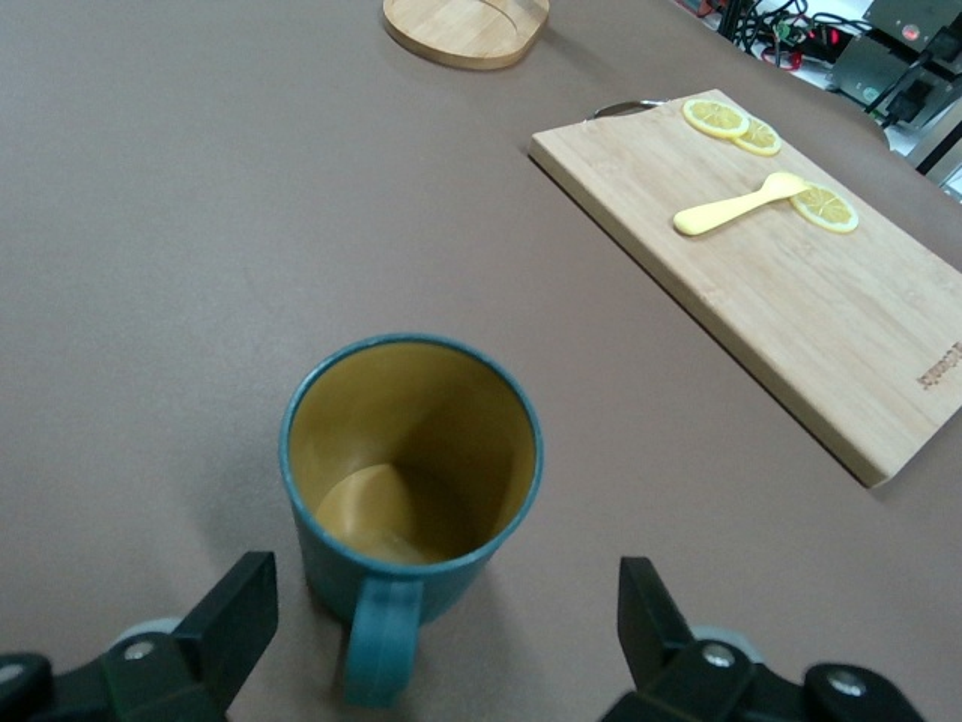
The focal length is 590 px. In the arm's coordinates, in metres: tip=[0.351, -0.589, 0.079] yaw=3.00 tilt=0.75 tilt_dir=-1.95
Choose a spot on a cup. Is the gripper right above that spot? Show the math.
Cup: pixel (412, 452)
Going straight down, the gripper lands at: (449, 587)
Error right in the picture ≈ -0.008 m
Error up in the picture ≈ 0.080 m
Picture right, in the arm's axes = (cos(yaw), sin(yaw)) = (cos(3.00), sin(3.00)) = (-0.990, 0.141)
Picture up, in the arm's axes = (-sin(yaw), cos(yaw)) = (-0.141, -0.990)
Move = error right × picture right + error up × picture up = -0.008 × (-0.990, 0.141) + 0.080 × (-0.141, -0.990) = (-0.003, -0.080) m
New position = tip + move = (0.351, -0.589) + (-0.003, -0.080) = (0.348, -0.669) m
Length of the move = √((-0.003)² + (-0.080)²) = 0.080 m
Lined up (within 0.02 m)? 0.080 ≥ 0.02, so no
